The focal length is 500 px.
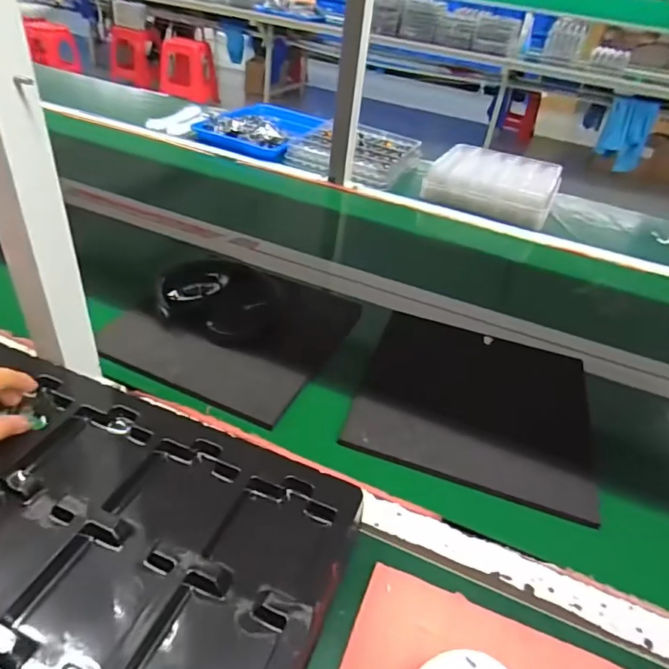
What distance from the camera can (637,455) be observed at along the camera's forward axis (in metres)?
1.453

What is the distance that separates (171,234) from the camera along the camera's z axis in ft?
2.713

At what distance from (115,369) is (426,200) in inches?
30.49

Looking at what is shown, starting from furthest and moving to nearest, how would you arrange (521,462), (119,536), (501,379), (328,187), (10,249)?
(328,187) → (501,379) → (521,462) → (10,249) → (119,536)

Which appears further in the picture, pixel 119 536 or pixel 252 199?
pixel 252 199

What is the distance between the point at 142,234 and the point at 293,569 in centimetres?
61.7

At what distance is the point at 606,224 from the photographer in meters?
1.084

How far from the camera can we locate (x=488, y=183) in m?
1.020

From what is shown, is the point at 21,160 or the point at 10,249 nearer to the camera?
the point at 21,160

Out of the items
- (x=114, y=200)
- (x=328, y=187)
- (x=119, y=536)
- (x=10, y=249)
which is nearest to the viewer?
(x=119, y=536)

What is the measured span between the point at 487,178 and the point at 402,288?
0.442 m

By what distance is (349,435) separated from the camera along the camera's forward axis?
0.525 meters

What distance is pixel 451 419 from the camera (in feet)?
2.242

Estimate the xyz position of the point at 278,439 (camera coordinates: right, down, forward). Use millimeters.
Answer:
(-58, 108, 514)

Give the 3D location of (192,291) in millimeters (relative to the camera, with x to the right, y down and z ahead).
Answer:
(-183, -56, 644)

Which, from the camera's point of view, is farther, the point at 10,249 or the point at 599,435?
the point at 599,435

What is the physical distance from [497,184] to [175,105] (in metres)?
1.031

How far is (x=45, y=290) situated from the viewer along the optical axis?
0.450 meters

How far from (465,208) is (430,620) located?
0.868m

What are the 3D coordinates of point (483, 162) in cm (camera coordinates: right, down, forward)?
(34.0, -39.3, 114.4)

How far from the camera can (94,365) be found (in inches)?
20.56

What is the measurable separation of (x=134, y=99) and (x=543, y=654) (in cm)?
160.2

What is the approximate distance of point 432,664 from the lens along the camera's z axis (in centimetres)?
33.6
